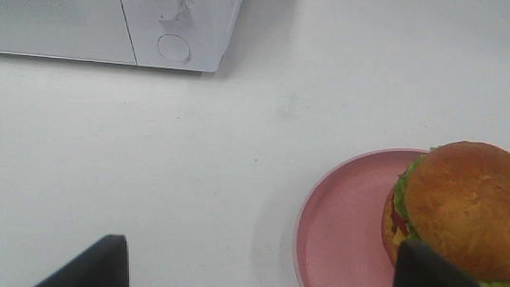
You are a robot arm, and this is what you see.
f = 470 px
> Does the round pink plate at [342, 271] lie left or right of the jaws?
right
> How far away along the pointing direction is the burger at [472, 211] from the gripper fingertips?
roughly 17.3 cm
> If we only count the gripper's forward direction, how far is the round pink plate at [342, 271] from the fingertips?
roughly 22.1 cm
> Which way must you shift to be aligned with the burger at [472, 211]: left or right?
right
